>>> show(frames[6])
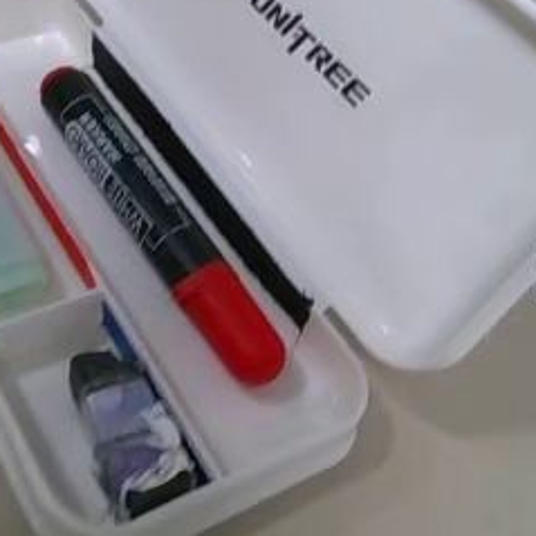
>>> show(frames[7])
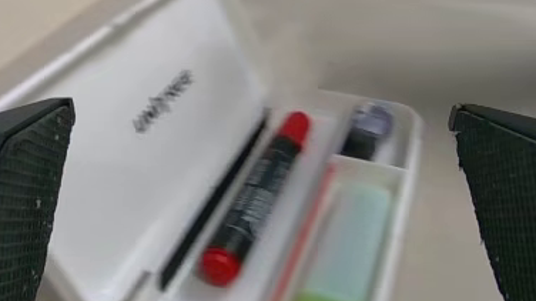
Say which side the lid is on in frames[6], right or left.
Right
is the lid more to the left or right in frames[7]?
Left
